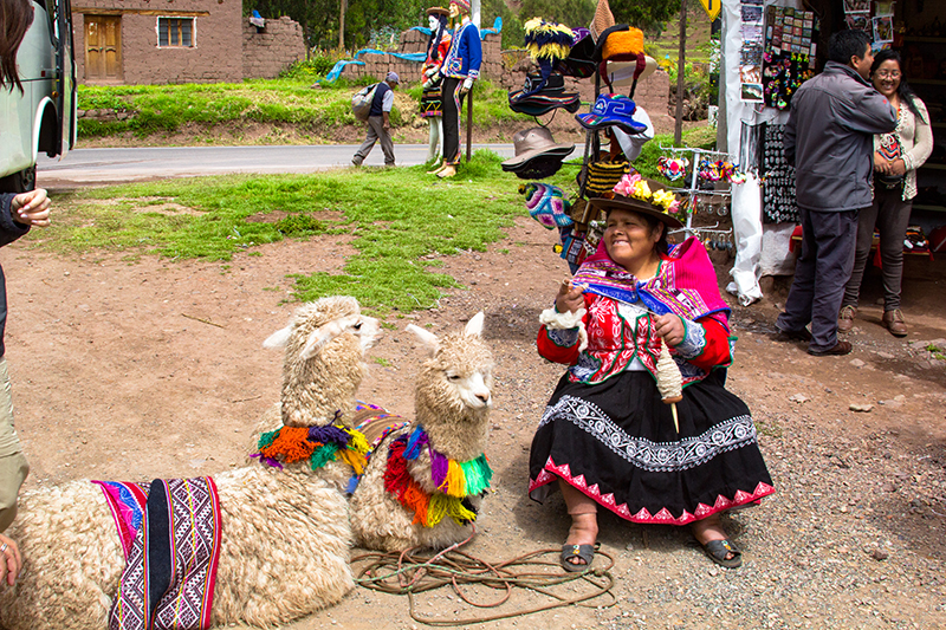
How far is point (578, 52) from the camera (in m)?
5.02
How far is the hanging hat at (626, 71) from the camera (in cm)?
493.4
